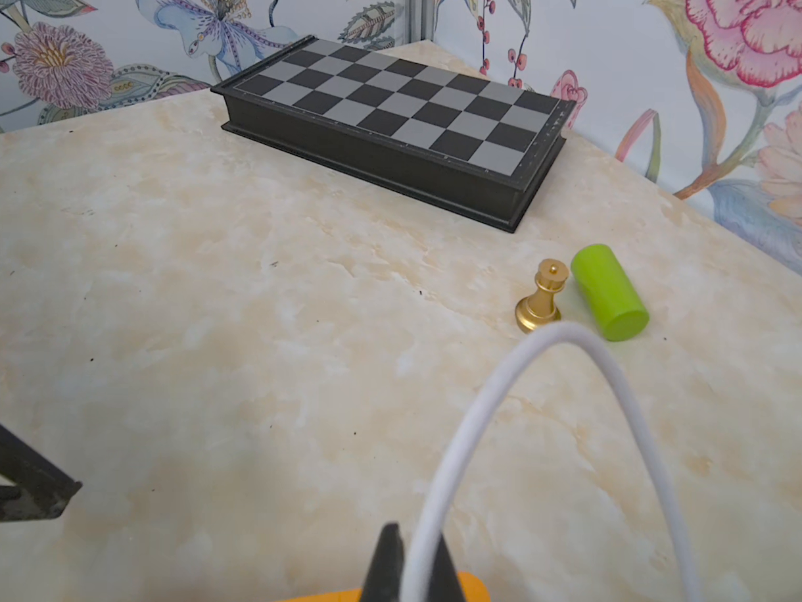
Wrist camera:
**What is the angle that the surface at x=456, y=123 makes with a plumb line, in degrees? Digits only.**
89

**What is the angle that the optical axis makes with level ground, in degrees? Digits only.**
47

